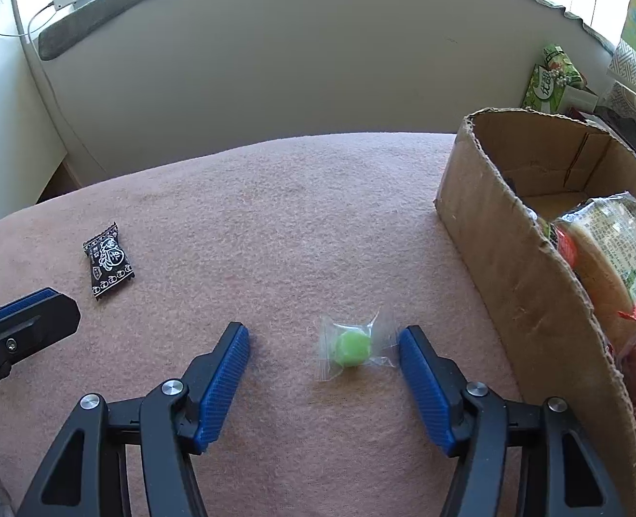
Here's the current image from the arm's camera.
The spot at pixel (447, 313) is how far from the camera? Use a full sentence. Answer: The spot at pixel (447, 313) appears at a camera distance of 123 mm.
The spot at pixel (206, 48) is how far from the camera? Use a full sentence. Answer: The spot at pixel (206, 48) appears at a camera distance of 409 mm.
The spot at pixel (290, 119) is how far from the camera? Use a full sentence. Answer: The spot at pixel (290, 119) appears at a camera distance of 572 mm.
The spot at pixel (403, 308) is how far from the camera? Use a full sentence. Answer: The spot at pixel (403, 308) appears at a camera distance of 126 mm.
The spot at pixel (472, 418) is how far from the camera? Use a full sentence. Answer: The spot at pixel (472, 418) appears at a camera distance of 66 mm.
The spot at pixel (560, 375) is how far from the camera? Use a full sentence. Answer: The spot at pixel (560, 375) appears at a camera distance of 67 mm.
